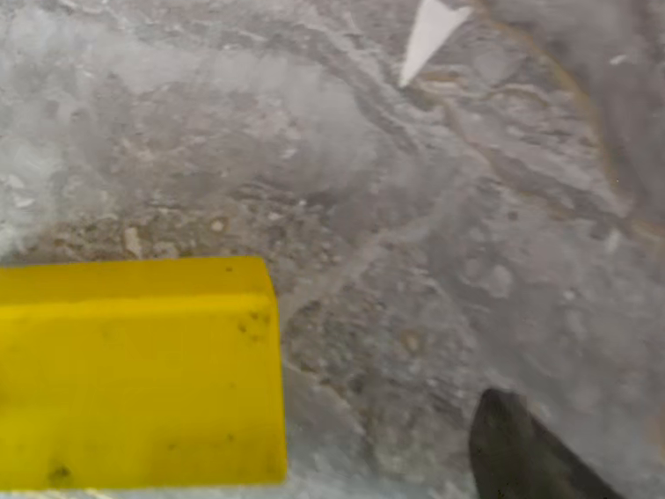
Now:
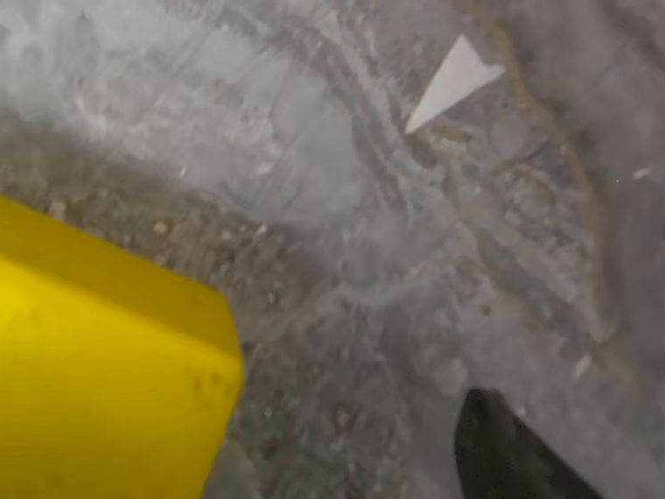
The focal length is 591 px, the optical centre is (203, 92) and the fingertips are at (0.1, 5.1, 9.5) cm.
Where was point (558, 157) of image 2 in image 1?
[539, 68]
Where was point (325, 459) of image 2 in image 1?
[408, 382]
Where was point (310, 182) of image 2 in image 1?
[331, 152]
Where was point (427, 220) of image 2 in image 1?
[439, 155]
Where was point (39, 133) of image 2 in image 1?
[101, 178]
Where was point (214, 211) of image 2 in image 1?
[257, 199]
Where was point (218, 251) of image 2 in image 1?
[270, 231]
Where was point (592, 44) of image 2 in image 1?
out of view
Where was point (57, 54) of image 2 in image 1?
[99, 110]
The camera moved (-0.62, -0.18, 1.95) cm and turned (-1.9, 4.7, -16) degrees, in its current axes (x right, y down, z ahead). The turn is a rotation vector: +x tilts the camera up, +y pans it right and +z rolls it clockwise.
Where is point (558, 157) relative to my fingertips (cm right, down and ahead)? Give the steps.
In image 1: (539, 68)
Lens distortion: small
Corrected for the turn = (539, 68) rotated by (1.9, -4.7, 16) degrees = (475, 133)
Disparity in x = 475 - 558 = -83 px
Pixels from centre = 475 - 203 = 272 px
Depth = (focal length · move right - pixels from centre · move ahead) / disparity = (591 · (-0.62) - 272 · 1.95) / (-83) = (-366.42 - 530.4) / (-83) = -896.82 / (-83) = 10.8 cm
Right of the camera = (x - centre x) · depth / focal length = (558 - 203) · 10.8 / 591 = 6.5 cm
Down from the camera = (y - centre y) · depth / focal length = (157 - 92) · 10.8 / 591 = 1.2 cm
Offset = (right, down, depth) - fingertips = (6.5, 1.2, 10.8) - (0.1, 5.1, 9.5) = (6.4, -3.9, 1.3) cm
Would closing now pinch that exact spot? no
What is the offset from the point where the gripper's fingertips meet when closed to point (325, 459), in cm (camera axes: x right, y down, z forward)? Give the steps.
In image 1: (408, 382)
Lens distortion: small
Corrected for the turn = (408, 382) rotated by (1.9, -4.7, 16) degrees = (272, 390)
Disparity in y = 390 - 459 = -69 px
Pixels from centre = 390 - 92 = 298 px
Depth = (focal length · move down - pixels from centre · move ahead) / disparity = (591 · (-0.18) - 298 · 1.95) / (-69) = (-106.38 - 581.1) / (-69) = -687.48 / (-69) = 10.0 cm
Right of the camera ≈ 2.1 cm
Down from the camera ≈ 5.8 cm
Offset = (right, down, depth) - fingertips = (2.1, 5.8, 10.0) - (0.1, 5.1, 9.5) = (2.0, 0.7, 0.5) cm
Would closing now pinch that exact spot? maybe
